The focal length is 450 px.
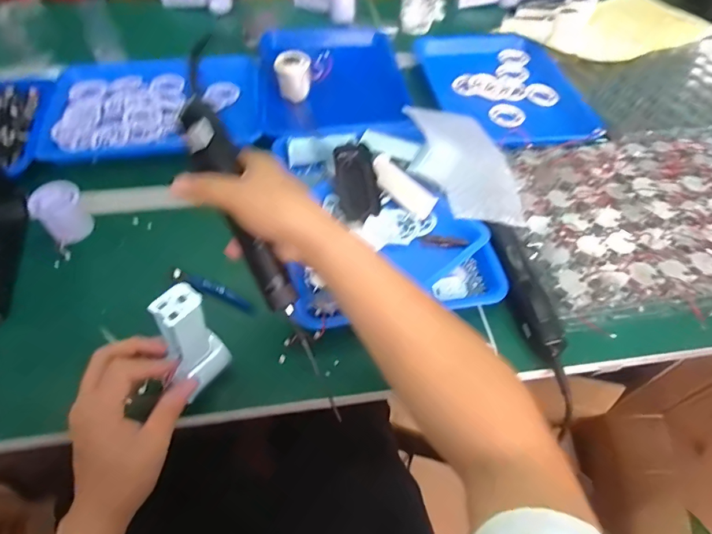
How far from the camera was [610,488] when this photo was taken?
1013 millimetres

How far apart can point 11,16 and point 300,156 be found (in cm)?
76.7

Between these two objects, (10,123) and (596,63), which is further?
(596,63)

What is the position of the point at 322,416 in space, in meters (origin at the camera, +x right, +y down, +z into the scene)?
(-0.055, 0.244, 0.728)

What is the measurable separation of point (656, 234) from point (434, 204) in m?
0.285

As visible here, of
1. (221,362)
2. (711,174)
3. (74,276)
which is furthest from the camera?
(711,174)

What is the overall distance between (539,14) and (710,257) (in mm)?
643

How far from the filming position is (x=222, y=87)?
77.7cm

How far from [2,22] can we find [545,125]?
3.554 feet

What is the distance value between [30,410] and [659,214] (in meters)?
0.829

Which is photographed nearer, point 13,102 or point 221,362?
point 221,362

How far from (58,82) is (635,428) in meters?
1.368

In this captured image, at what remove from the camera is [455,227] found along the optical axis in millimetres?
575

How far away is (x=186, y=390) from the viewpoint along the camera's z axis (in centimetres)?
40.3

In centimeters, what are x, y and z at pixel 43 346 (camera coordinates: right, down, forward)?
(-36.6, 9.3, 52.4)

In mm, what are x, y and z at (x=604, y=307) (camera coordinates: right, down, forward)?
(288, 47, 519)

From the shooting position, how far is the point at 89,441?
371 millimetres

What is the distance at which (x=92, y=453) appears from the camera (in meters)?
0.371

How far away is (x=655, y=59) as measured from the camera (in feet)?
2.925

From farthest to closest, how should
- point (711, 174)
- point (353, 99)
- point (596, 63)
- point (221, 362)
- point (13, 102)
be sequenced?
point (353, 99) > point (596, 63) > point (13, 102) > point (711, 174) > point (221, 362)

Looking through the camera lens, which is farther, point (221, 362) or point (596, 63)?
point (596, 63)

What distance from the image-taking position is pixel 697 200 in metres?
0.621

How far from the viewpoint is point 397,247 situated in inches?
22.20
